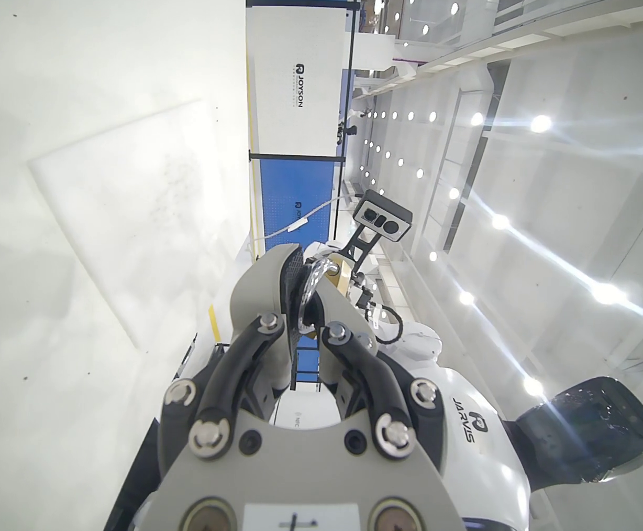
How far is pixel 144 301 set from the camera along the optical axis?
0.831 ft

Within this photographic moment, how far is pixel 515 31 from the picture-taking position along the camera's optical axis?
4069mm

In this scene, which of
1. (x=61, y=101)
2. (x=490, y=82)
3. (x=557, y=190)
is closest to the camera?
(x=61, y=101)

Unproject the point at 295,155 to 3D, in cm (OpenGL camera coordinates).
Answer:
(-30.8, 130.6, -296.3)

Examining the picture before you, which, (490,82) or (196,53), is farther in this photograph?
(490,82)

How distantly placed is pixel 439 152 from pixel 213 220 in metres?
7.85

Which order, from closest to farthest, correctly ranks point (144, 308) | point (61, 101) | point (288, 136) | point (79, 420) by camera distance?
point (61, 101)
point (79, 420)
point (144, 308)
point (288, 136)

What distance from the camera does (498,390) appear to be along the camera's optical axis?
5.38m

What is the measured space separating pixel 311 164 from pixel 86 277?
3.08 meters

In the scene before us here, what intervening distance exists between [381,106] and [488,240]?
5668mm

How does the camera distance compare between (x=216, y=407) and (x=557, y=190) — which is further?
(x=557, y=190)

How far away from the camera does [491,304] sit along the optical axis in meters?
5.68

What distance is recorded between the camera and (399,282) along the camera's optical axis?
330.31 inches

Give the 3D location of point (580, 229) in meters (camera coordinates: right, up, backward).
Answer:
(4.313, 0.601, -4.059)

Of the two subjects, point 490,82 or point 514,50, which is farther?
point 490,82

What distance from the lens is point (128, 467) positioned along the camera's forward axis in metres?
0.24

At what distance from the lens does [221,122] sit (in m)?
0.44

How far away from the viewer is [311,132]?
2.81 meters

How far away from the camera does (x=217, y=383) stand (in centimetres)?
6.8

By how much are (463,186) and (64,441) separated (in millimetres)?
7518

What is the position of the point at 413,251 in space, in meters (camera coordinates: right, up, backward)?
(2.839, 0.418, -7.822)

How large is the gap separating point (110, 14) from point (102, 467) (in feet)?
1.27

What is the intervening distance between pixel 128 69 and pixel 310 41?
2.96m
